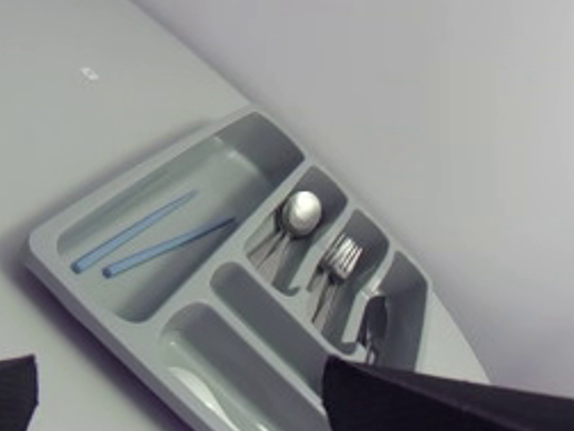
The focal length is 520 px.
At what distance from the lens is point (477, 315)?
0.776 meters

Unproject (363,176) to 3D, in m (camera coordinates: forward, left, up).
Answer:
(0.750, -0.112, 0.056)

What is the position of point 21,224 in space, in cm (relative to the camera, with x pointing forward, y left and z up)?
(30.2, 16.9, -0.5)

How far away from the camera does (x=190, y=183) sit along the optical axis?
470 mm

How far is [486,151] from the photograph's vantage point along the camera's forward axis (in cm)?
69.2

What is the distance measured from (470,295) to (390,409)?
745 mm

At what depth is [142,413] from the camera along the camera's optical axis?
274mm

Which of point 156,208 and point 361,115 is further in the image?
point 361,115

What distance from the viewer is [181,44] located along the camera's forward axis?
28.29 inches

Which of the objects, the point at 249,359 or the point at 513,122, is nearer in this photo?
the point at 249,359

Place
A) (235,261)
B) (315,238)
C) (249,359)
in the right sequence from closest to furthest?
(249,359) < (235,261) < (315,238)

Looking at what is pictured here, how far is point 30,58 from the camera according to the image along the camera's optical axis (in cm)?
43.6

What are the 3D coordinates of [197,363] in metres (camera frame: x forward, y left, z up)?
(0.324, 0.057, -0.097)

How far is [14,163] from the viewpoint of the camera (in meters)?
0.333

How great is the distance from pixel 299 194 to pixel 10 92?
305 mm

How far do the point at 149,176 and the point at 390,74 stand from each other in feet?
1.439

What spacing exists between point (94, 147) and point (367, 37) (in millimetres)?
424

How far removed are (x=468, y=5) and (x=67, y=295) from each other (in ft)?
2.009

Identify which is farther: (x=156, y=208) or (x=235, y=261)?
(x=156, y=208)

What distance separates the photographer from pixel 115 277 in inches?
12.98

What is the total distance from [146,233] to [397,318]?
0.286 metres

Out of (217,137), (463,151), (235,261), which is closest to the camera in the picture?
(235,261)

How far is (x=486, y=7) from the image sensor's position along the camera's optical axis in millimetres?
622
